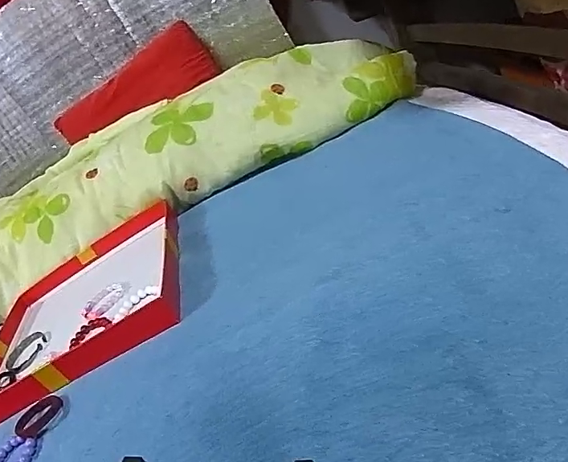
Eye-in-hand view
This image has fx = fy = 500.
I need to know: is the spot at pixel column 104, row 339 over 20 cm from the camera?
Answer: yep
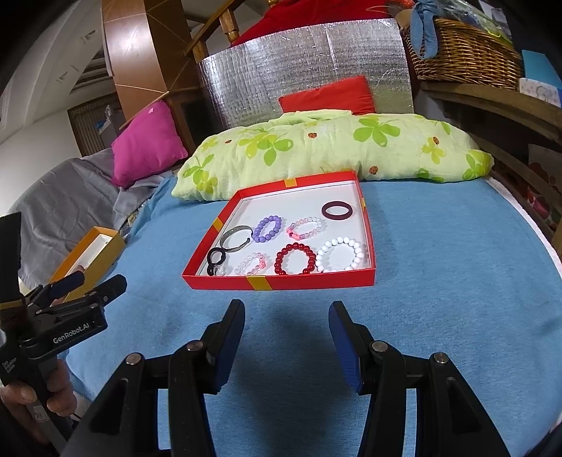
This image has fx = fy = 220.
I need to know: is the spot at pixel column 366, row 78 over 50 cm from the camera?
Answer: yep
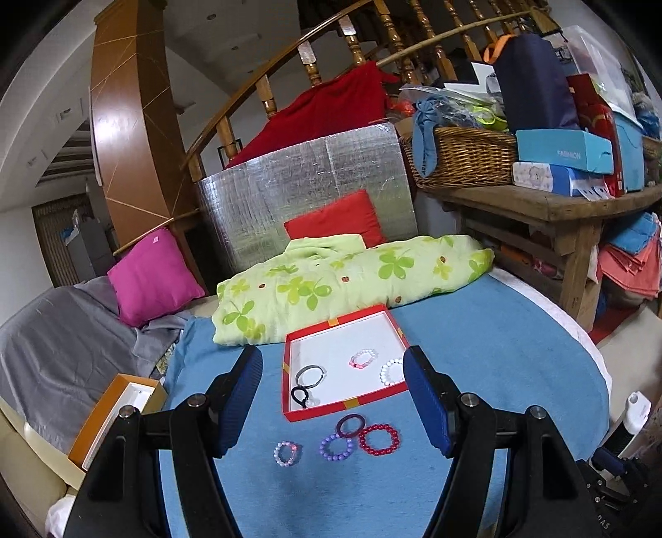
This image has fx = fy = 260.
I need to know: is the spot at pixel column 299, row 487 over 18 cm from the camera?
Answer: yep
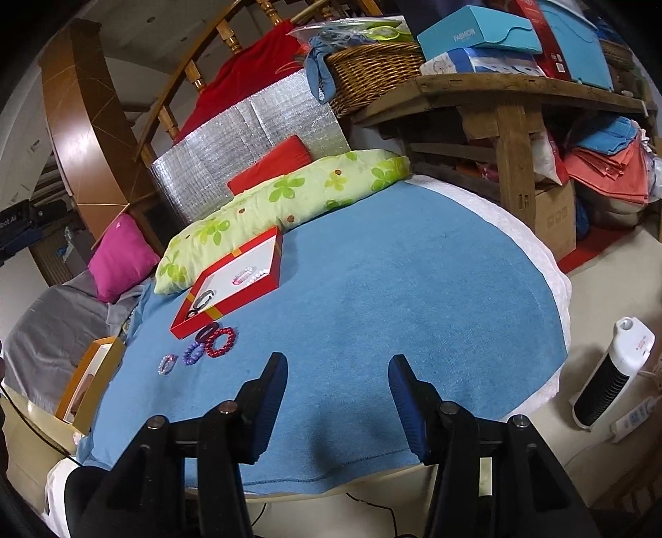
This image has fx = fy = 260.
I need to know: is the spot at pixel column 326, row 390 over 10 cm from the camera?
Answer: yep
